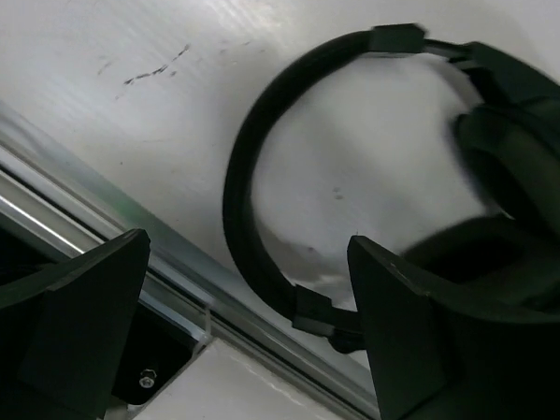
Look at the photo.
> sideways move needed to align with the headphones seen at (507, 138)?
Right by 11.2 cm
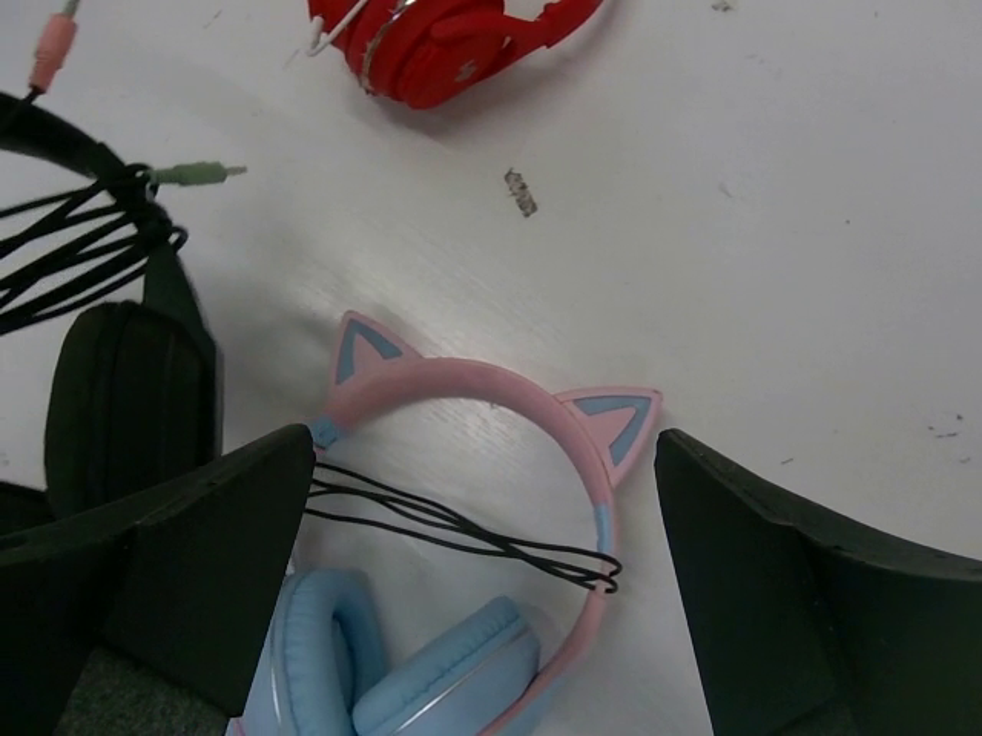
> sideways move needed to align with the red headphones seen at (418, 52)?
Left by 4.0 cm
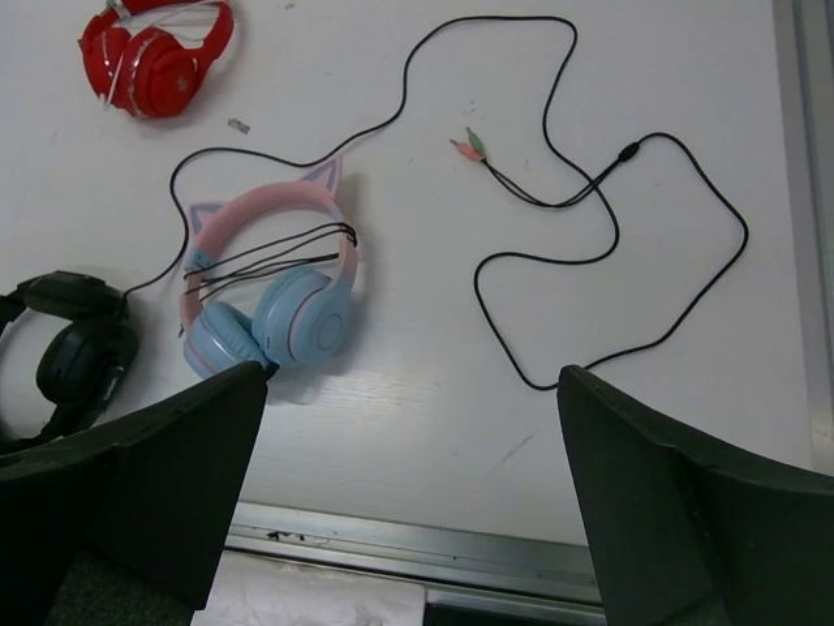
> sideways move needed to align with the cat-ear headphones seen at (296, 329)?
Left by 10.2 cm
